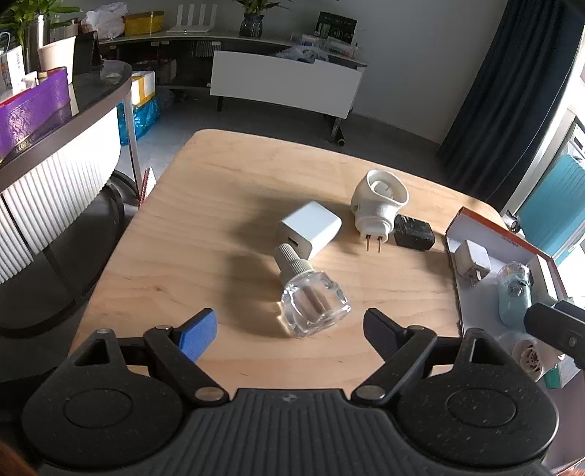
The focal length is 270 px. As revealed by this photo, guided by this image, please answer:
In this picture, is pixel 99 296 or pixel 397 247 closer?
pixel 99 296

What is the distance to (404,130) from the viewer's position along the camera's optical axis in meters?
1.510

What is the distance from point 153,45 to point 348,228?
4.399ft

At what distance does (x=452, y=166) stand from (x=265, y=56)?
111.7 centimetres

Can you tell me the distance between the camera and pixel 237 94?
3.240 ft

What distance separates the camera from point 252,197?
295 mm

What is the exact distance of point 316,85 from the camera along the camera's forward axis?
952 millimetres

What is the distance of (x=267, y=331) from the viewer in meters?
0.201

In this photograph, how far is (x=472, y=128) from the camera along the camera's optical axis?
1.131 m

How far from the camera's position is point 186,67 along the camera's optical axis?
118.2 centimetres

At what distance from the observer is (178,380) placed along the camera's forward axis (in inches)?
2.55

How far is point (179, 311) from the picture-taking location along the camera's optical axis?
19.2cm

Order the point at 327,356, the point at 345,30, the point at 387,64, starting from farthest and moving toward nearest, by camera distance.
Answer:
the point at 387,64 → the point at 345,30 → the point at 327,356

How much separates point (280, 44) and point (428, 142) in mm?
1142

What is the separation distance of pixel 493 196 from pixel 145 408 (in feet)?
4.883

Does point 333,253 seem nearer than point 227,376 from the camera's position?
No

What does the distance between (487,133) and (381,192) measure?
1.273 meters

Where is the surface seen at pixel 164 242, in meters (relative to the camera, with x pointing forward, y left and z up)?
(0.231, 0.117, 0.009)

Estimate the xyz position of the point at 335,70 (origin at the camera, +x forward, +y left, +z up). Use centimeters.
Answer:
(89.6, -16.5, 71.4)

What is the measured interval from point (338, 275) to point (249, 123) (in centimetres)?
121.7

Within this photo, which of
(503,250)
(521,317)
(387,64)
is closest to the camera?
(521,317)

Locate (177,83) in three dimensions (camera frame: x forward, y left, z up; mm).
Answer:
(1101, 581, 850)

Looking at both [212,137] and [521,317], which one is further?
[212,137]
